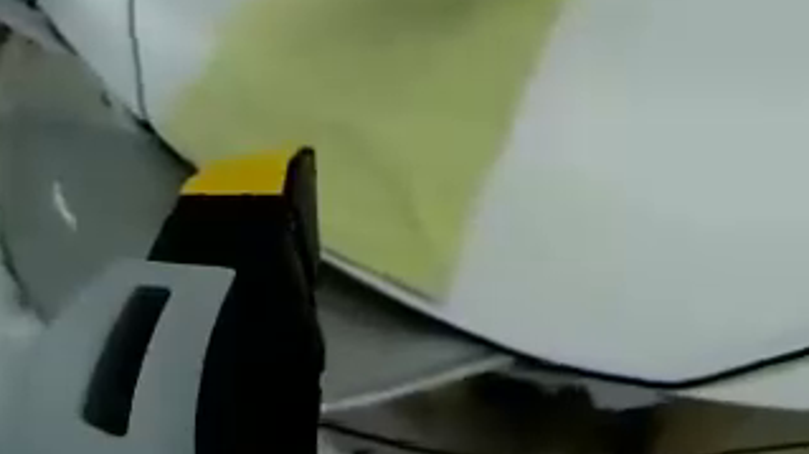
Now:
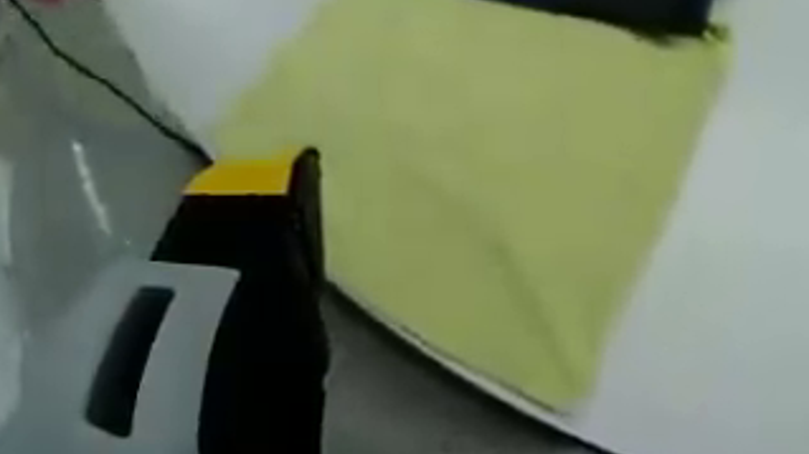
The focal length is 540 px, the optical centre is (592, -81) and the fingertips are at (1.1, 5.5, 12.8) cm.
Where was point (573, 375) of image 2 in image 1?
[439, 259]
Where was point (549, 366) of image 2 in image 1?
[421, 256]
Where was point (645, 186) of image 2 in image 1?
[494, 101]
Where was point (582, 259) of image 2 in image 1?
[445, 164]
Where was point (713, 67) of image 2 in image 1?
out of view
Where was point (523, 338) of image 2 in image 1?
[401, 235]
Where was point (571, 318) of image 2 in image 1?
[437, 214]
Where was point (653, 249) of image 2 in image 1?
[502, 151]
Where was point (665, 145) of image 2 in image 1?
[511, 64]
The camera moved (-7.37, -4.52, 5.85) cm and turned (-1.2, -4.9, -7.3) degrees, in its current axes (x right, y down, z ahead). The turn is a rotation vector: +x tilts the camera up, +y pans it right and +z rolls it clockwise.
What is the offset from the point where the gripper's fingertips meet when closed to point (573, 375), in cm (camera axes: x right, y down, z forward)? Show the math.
Same point in image 1: (439, 259)
Lens distortion: too large to triangulate
Estimated depth ≈ 18.2 cm
Right of the camera ≈ -0.9 cm
Down from the camera ≈ 21.1 cm
Offset = (right, down, depth) − fingertips = (-0.9, 21.1, 18.2) − (1.1, 5.5, 12.8) = (-2.0, 15.6, 5.4) cm
Between the fingers? no
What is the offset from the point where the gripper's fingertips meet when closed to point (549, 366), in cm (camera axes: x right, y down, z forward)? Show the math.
Same point in image 1: (421, 256)
Lens distortion: too large to triangulate
Estimated depth ≈ 18.7 cm
Right of the camera ≈ -2.0 cm
Down from the camera ≈ 20.9 cm
Offset = (right, down, depth) − fingertips = (-2.0, 20.9, 18.7) − (1.1, 5.5, 12.8) = (-3.1, 15.4, 5.9) cm
Between the fingers? no
